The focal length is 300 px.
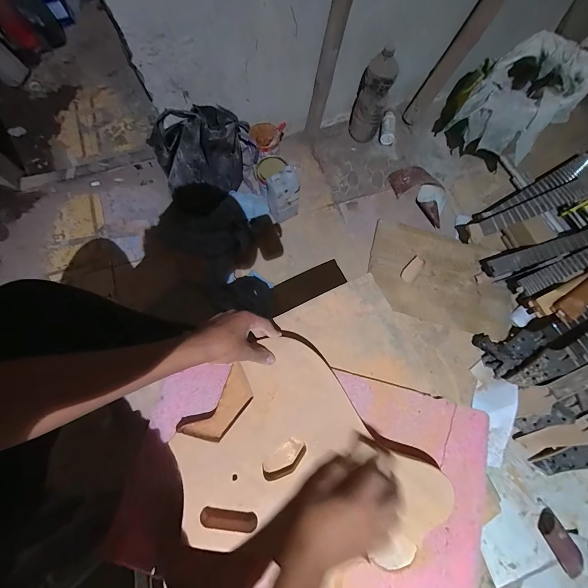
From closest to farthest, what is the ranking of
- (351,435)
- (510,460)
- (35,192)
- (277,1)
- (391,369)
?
(351,435) < (391,369) < (277,1) < (510,460) < (35,192)

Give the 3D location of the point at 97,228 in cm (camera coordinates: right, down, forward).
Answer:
(-67.4, -22.6, 102.6)

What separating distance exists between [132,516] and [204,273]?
67.8cm

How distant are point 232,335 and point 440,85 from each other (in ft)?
3.931

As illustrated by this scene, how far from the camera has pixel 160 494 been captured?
44.0cm

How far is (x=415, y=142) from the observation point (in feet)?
3.791

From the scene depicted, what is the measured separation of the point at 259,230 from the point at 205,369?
2.011 ft

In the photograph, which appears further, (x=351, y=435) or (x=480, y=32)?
(x=480, y=32)

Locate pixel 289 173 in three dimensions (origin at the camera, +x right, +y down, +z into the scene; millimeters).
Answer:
(-12, -349, 867)

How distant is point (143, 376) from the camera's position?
0.336 m

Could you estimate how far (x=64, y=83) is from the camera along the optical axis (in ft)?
3.842

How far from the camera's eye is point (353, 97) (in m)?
1.040

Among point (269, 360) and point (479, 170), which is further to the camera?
point (479, 170)

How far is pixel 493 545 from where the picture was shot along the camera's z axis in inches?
31.50

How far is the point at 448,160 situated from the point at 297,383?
1.123 meters

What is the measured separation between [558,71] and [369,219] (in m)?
0.675

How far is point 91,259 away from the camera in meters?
0.993

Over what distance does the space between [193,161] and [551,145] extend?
139.7 cm

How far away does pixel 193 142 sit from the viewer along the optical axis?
0.799 meters

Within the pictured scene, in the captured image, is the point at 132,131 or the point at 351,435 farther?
the point at 132,131

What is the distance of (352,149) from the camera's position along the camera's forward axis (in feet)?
3.742

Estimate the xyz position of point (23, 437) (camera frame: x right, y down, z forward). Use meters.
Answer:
(-0.253, 0.135, 0.280)

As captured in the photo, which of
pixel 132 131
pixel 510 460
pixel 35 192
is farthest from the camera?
pixel 132 131
